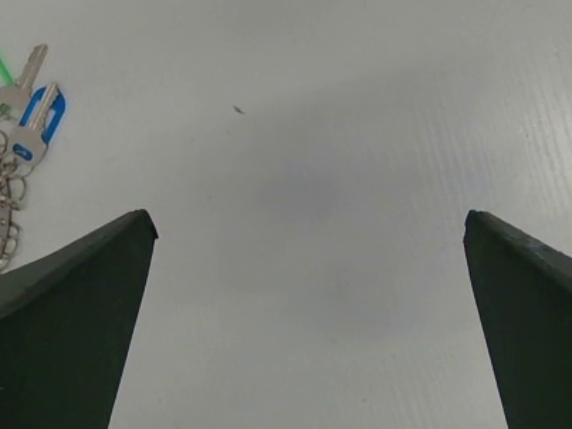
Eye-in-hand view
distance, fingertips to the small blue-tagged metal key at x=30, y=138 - 256mm
